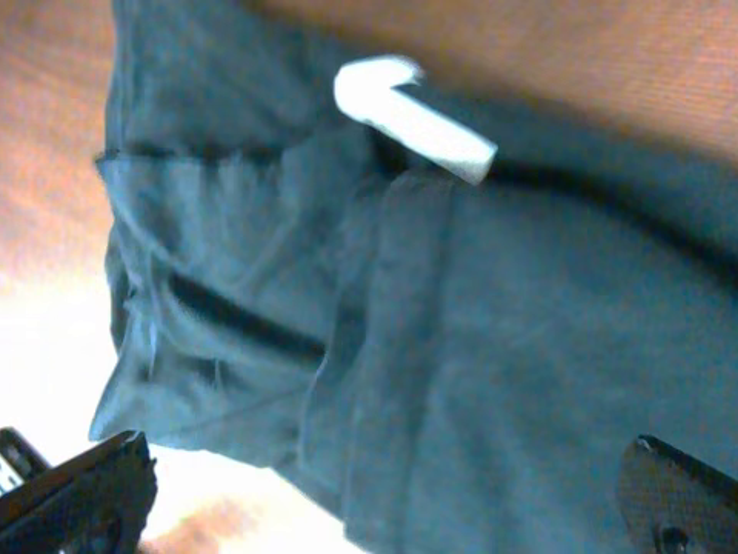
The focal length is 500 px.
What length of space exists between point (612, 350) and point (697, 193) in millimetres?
58

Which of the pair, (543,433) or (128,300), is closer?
(543,433)

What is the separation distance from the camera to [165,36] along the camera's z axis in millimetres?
280

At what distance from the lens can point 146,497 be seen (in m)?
0.094

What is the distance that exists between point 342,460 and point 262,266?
10.0 centimetres

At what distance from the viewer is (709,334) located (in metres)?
0.150

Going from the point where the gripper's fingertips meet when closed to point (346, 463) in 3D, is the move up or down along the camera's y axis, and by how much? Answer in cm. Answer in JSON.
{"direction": "down", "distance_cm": 5.2}

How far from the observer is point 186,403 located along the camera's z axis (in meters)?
0.299

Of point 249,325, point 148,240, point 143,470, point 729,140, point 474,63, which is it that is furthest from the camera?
point 148,240

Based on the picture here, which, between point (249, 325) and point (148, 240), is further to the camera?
point (148, 240)

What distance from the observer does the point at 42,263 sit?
42.4cm

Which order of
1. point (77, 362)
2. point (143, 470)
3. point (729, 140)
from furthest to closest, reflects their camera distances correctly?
point (77, 362), point (729, 140), point (143, 470)

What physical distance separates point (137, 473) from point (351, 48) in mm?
198

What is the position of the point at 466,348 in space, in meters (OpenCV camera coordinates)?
(0.038, 0.027, 0.190)

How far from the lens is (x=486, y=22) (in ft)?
0.663

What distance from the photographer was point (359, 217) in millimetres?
209

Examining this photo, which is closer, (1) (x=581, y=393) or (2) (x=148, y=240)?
(1) (x=581, y=393)

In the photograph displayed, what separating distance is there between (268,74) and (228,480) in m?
0.236

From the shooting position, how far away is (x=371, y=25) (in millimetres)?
233

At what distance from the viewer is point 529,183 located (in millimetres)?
185

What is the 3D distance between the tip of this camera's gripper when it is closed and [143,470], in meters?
0.045

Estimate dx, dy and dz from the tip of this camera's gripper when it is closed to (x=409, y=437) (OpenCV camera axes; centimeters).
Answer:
(1.4, 3.1, 10.9)

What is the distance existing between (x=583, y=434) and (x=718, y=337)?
53 millimetres

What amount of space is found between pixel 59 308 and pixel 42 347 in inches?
1.91

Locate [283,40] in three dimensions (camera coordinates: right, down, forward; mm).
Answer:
(-41, -114, 241)

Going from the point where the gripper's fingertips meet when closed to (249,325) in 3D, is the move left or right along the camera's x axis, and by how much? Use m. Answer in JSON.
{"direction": "left", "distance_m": 0.064}

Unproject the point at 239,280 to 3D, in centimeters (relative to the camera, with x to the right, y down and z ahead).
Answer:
(-6.6, 0.2, 25.8)
